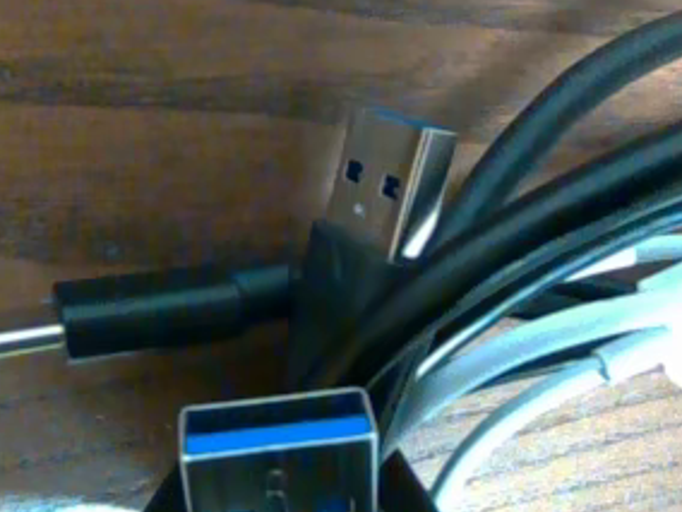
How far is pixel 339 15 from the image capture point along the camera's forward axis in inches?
3.32

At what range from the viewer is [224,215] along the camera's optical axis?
87 mm

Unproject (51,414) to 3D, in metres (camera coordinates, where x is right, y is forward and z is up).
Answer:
(-0.033, 0.088, -0.018)

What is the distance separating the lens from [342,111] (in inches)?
3.47

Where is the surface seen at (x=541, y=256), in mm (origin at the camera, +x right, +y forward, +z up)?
(20, 78, 0)

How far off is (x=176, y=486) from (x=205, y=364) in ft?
0.056

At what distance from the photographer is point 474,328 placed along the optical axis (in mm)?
82

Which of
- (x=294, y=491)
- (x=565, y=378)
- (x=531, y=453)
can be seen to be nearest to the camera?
(x=294, y=491)

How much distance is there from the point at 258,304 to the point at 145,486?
1.08 inches

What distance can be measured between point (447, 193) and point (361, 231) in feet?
0.051

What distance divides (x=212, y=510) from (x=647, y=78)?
0.074 metres

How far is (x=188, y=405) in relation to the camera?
3.68 inches

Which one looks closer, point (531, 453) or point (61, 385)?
point (61, 385)

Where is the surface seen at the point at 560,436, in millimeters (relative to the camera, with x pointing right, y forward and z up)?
(31, 116, -26)

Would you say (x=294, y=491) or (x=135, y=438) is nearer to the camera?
(x=294, y=491)

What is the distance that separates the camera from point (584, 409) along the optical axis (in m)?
0.116

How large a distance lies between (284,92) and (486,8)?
26mm

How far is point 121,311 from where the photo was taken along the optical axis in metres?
0.085

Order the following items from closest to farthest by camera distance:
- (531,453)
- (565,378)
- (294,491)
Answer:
1. (294,491)
2. (565,378)
3. (531,453)

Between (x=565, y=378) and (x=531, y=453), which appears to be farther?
(x=531, y=453)

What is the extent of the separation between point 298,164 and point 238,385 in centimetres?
2.8

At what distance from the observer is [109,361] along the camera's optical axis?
88 millimetres

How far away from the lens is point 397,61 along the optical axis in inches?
3.48
